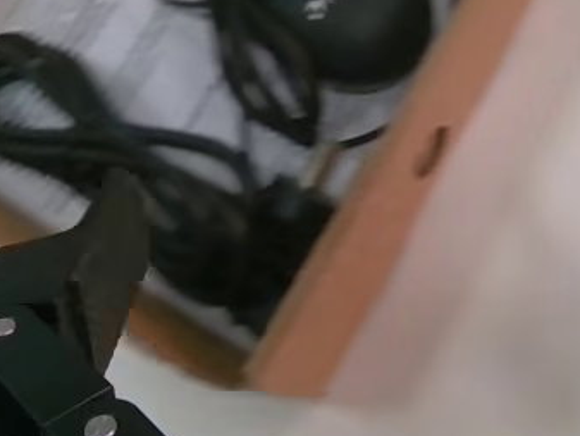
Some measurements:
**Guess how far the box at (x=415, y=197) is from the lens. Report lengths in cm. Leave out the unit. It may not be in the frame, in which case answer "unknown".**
24.5

